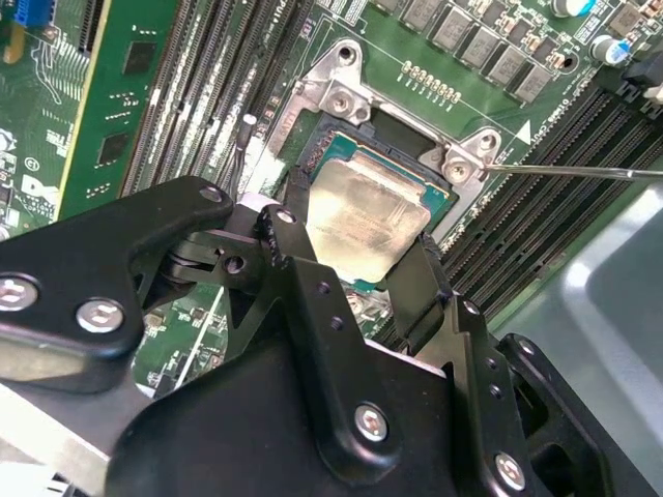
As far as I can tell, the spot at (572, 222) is 156mm from the camera.
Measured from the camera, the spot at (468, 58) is 124mm away.
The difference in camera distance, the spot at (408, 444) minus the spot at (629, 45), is -50mm.
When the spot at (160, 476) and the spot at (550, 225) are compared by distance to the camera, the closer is the spot at (160, 476).
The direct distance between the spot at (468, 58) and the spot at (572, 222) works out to 76mm.
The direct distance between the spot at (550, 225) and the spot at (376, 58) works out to 91mm.
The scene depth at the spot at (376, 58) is 127mm.
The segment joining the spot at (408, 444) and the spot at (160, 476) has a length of 41mm.
